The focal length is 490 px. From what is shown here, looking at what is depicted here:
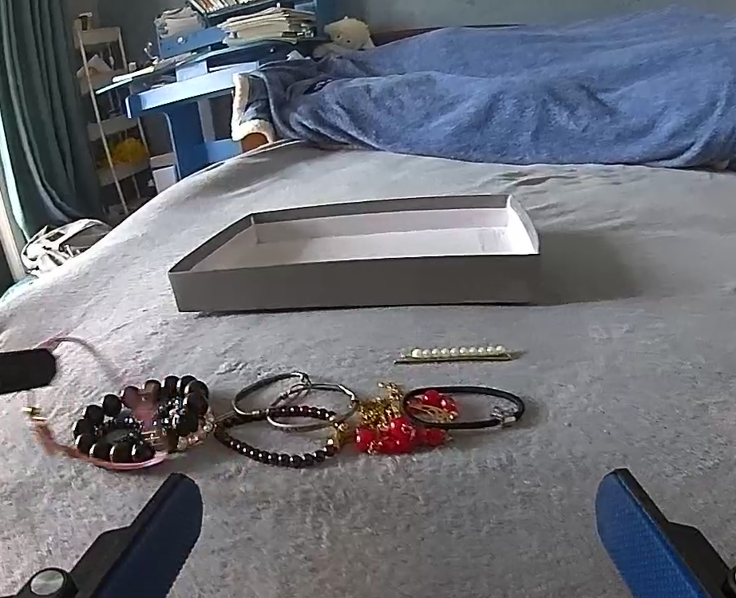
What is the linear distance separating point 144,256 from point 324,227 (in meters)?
0.234

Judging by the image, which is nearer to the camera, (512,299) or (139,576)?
(139,576)

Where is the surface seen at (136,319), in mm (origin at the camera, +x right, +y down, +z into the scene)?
(-209, 15, 408)

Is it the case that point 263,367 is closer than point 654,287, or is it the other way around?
point 263,367

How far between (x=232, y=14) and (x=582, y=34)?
133.3 cm

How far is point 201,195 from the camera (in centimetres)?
80.0

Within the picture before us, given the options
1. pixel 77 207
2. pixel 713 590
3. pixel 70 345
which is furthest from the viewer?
pixel 77 207

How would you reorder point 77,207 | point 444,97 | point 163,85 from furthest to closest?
point 77,207 → point 163,85 → point 444,97

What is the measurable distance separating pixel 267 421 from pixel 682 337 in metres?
0.267

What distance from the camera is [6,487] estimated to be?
0.215 m

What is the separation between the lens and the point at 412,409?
246mm

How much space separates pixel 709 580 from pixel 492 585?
105 millimetres

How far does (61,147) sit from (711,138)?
7.634 feet

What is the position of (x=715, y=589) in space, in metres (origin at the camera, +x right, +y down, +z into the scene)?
(0.057, 0.047, 0.055)

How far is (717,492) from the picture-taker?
6.32 inches

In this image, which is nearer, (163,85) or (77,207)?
(163,85)

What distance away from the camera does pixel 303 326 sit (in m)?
0.354

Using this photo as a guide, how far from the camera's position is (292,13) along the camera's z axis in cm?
132.5

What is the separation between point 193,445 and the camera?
242 millimetres

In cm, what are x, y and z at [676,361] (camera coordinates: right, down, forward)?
(18.6, 3.4, 25.4)

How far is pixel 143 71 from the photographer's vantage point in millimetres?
1479

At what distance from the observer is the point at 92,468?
231 millimetres

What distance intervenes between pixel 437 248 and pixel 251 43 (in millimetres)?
1226
